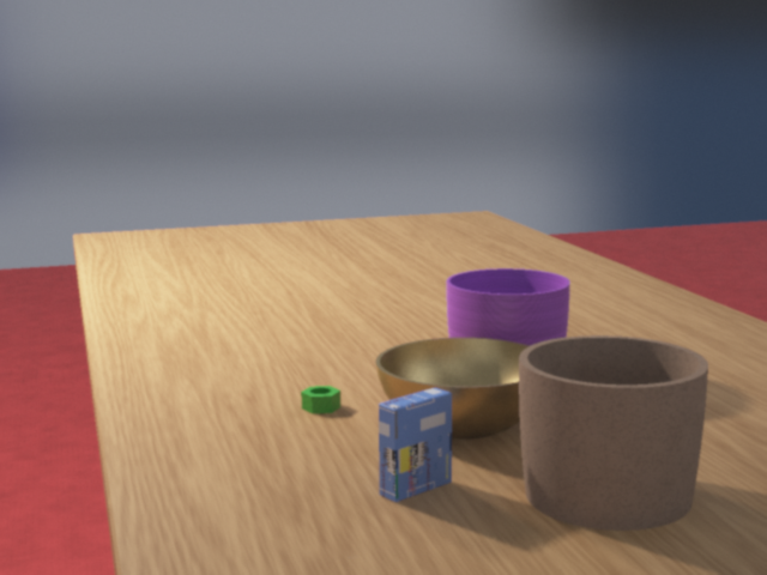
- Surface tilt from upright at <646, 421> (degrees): 1
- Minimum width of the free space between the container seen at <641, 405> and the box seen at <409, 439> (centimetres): 4.2
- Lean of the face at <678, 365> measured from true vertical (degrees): 1
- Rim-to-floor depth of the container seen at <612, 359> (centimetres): 8.0
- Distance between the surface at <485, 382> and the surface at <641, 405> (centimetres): 24.1
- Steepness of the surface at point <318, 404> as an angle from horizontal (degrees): 90
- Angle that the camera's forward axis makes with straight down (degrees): 77
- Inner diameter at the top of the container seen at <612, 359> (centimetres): 9.9
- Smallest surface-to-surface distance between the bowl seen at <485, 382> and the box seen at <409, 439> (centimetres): 3.5
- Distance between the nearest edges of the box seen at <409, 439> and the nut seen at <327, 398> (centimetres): 14.3
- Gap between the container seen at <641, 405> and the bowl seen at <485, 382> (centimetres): 3.4
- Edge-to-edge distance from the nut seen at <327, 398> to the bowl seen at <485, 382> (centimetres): 4.5
